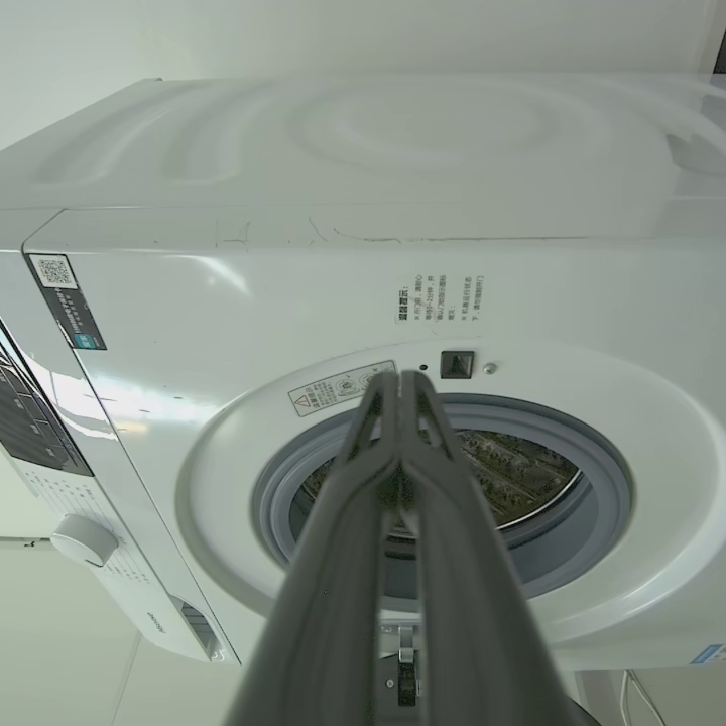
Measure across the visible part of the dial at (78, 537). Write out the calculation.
True span ~ 5.4 cm
Edges: (58, 525), (110, 556)
Span in pixels = sqrt((110 - 58)**2 + (556 - 525)**2) = 61 px
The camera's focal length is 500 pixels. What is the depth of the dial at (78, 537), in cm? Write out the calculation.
Distance = focal length * true span / span in pixels = 500 * 5.4 / 61 = 44.3 cm
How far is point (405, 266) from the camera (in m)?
0.274
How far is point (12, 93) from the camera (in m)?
0.757
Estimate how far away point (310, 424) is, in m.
0.379
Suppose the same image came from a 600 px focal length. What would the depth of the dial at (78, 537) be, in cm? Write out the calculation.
Distance = focal length * true span / span in pixels = 600 * 5.4 / 61 = 53.1 cm
